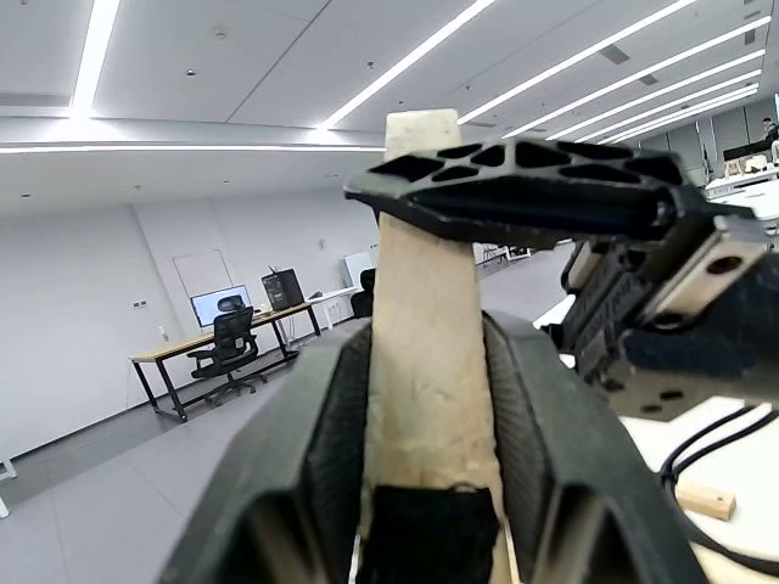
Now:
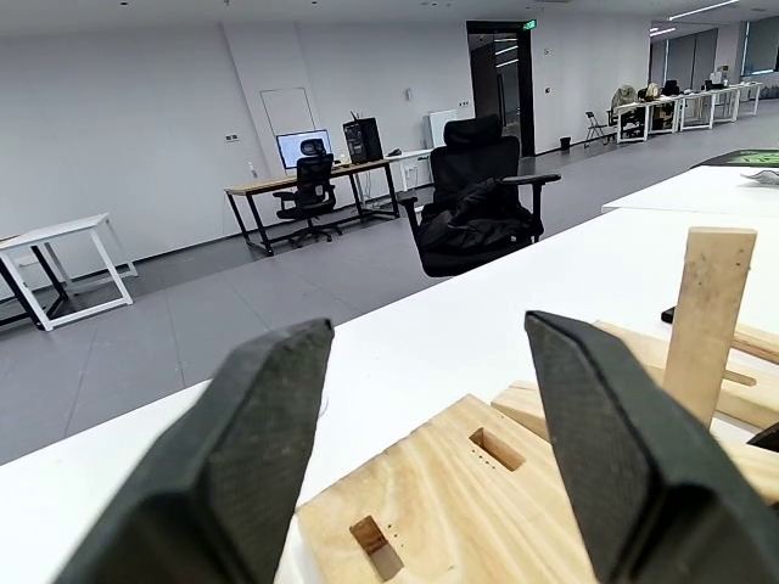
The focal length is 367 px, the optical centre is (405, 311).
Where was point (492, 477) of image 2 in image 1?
out of view
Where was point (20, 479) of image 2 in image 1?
out of view
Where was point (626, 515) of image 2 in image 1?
on the gripper
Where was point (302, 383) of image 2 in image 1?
on the gripper
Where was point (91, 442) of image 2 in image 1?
out of view
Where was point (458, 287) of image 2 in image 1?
hidden
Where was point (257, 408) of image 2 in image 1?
on the gripper
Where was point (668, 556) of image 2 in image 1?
on the gripper
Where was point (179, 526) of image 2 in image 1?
on the gripper
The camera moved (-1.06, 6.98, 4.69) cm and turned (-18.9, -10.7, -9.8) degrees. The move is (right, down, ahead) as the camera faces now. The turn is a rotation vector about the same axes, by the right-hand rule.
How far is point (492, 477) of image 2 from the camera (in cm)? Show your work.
In image 1: out of view, so can't triangulate
Estimated depth ≈ 20.2 cm
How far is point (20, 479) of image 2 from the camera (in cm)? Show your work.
In image 1: out of view, so can't triangulate
Estimated depth ≈ 33.5 cm
